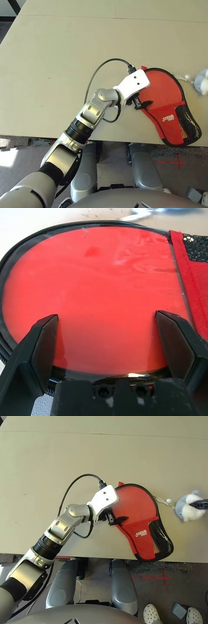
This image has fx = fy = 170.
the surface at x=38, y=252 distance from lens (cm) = 16.9
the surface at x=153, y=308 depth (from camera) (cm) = 13.0
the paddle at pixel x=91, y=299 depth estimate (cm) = 13.7
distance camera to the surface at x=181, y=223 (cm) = 22.0
